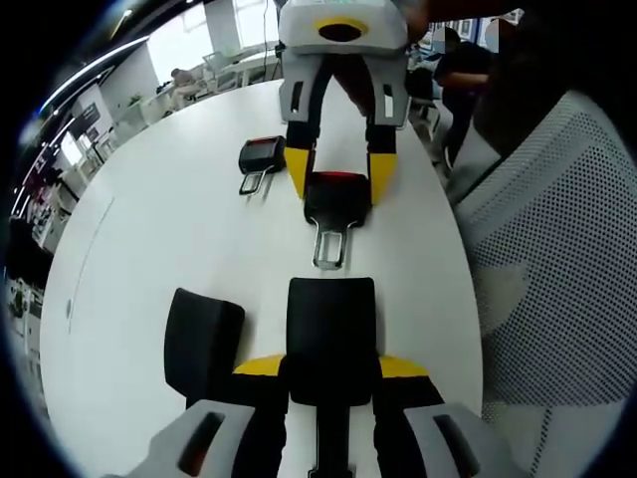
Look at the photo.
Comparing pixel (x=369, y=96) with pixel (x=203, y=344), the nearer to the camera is pixel (x=203, y=344).
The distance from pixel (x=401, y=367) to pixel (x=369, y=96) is 19.5 cm.
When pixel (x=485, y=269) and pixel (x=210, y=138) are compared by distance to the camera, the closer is pixel (x=485, y=269).
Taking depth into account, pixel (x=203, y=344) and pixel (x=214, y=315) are 2.1 cm apart.
